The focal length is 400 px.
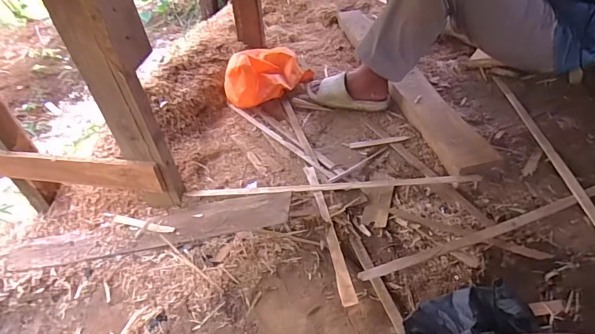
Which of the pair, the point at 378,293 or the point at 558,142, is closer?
the point at 378,293

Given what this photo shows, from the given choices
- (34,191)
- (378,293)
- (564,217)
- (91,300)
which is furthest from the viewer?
(34,191)

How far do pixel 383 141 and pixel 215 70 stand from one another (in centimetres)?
74.5

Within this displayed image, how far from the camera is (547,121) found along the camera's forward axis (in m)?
1.218

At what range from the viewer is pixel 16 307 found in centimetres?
117.8

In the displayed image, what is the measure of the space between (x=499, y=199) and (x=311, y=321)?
1.858 ft

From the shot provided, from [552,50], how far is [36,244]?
66.40 inches

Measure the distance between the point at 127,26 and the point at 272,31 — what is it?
120.3 centimetres

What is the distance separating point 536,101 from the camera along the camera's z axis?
1.310 metres

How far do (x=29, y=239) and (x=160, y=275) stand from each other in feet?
2.198

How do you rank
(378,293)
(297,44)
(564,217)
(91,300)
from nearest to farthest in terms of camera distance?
1. (378,293)
2. (564,217)
3. (91,300)
4. (297,44)

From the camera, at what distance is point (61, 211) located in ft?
4.442

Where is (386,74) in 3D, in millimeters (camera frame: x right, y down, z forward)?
(276, -285, 1230)

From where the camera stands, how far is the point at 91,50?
0.860 meters

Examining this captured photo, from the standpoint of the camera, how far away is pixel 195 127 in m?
1.339

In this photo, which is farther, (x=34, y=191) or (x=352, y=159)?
(x=34, y=191)

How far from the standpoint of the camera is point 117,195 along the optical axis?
1.222 metres

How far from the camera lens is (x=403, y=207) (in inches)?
39.71

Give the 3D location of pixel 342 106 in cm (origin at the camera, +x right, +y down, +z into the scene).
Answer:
(15.7, -21.1, 138.5)

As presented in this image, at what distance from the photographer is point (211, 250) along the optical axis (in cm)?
97.3

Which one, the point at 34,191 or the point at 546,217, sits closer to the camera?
the point at 546,217

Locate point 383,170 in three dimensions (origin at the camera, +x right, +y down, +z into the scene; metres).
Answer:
(0.242, 0.011, 1.126)

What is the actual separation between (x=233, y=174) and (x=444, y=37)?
1.152 metres
